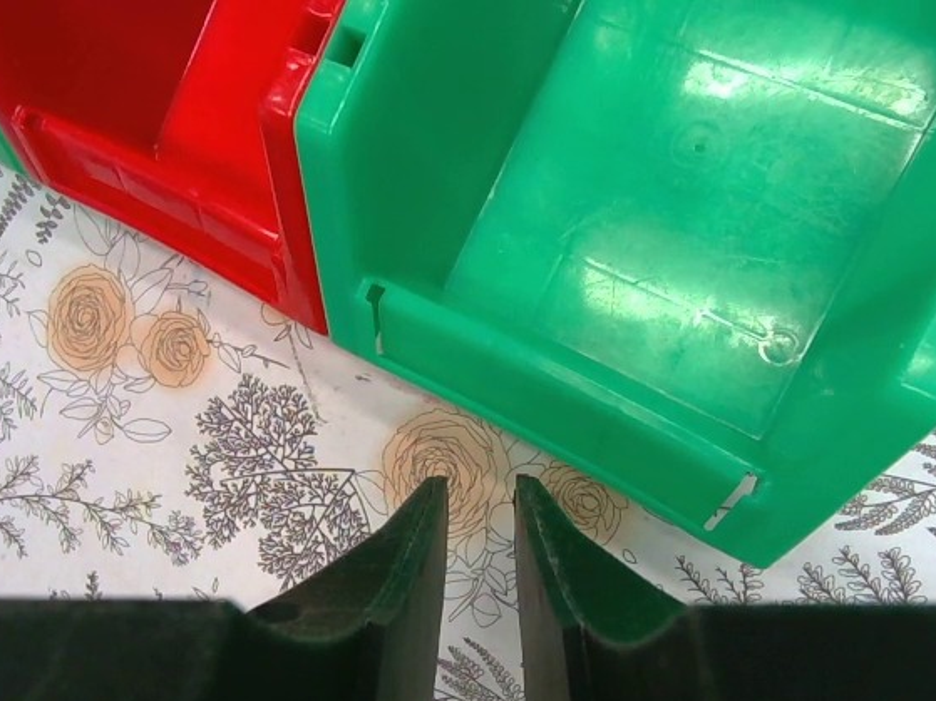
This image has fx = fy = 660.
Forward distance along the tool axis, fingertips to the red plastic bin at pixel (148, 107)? 5.3in
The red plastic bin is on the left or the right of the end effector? Left
